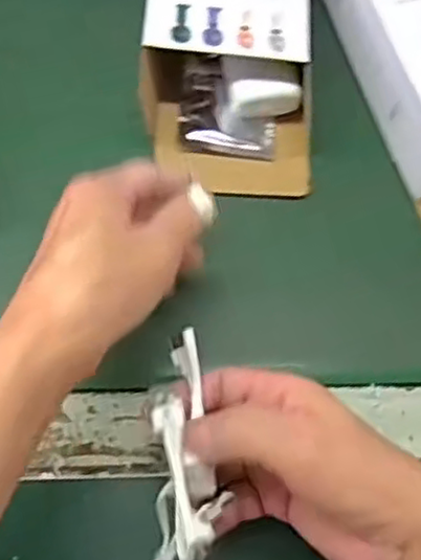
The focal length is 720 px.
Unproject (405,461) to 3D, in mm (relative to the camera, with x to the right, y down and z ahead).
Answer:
(80, 74, 298)

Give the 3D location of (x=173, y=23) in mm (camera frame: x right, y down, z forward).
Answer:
(-22, -152, 421)

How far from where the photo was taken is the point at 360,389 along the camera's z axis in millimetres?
388

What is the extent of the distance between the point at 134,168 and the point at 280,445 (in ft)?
0.48

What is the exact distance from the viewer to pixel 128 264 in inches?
11.47

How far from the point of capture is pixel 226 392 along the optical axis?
1.122 ft

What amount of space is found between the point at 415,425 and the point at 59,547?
0.21m

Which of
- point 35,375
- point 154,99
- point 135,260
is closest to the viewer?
point 35,375

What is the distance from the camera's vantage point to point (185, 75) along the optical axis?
457mm

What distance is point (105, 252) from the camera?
29.0 centimetres

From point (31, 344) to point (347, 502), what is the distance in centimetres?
13.8

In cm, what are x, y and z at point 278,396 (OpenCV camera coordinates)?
(3.1, 5.2, 32.8)

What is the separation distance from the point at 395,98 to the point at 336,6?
3.53 inches

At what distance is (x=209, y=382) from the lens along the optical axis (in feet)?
1.13

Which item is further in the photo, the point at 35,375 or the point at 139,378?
the point at 139,378

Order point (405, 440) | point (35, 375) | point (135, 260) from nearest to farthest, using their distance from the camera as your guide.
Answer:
point (35, 375)
point (135, 260)
point (405, 440)

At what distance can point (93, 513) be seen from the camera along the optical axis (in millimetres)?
423

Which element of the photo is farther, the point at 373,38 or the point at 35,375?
the point at 373,38

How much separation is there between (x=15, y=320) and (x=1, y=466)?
0.174 ft

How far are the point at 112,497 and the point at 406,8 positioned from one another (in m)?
0.35

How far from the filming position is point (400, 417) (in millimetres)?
388

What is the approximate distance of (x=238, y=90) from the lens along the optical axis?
17.36 inches

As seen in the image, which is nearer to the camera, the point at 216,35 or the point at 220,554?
the point at 220,554
